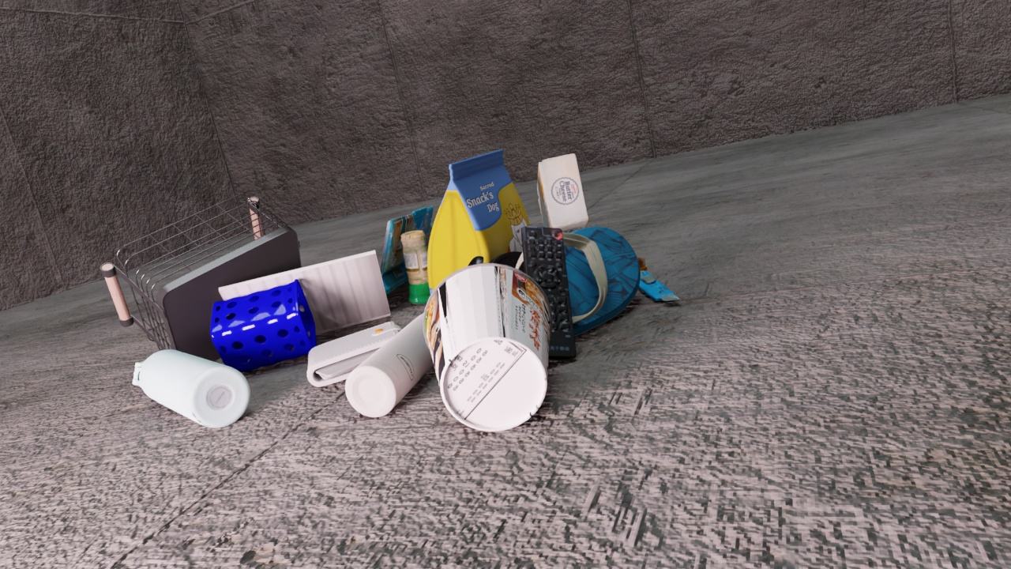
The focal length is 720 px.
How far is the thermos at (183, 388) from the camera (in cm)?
82.6
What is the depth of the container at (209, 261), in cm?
103.4
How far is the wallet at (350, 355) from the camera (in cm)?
84.7
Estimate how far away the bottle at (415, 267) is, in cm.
112.8
